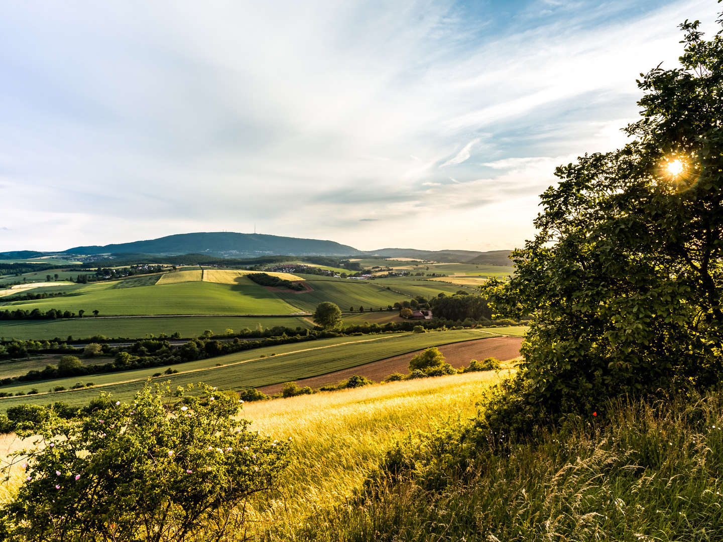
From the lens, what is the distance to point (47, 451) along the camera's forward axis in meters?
3.58

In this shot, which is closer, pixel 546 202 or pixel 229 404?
pixel 229 404

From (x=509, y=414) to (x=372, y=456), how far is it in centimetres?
299

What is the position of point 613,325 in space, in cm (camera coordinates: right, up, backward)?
(530, -115, -651)

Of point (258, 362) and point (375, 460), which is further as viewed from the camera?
point (258, 362)

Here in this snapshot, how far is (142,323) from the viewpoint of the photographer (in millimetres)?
72812

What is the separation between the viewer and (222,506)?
14.5ft

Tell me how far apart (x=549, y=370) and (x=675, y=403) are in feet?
5.97

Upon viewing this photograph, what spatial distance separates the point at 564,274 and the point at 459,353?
142 ft

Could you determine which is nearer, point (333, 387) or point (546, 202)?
point (546, 202)

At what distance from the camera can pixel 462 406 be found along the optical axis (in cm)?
982

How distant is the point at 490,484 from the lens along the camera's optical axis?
420cm

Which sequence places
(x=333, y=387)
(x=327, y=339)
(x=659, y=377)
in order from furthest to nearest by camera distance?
(x=327, y=339)
(x=333, y=387)
(x=659, y=377)

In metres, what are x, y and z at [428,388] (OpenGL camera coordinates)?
(4.22, -7.42, -19.50)

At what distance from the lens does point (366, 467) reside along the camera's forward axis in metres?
5.83

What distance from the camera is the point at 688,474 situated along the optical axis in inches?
140

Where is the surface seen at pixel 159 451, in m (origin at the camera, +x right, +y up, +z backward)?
(-2.56, -2.30, -3.93)

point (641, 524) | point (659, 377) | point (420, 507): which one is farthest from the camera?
point (659, 377)

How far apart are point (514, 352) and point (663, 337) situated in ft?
139

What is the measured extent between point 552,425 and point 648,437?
1.98 meters

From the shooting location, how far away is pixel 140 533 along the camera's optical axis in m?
4.08

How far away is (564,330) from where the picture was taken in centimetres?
698

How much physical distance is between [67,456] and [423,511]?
172 inches
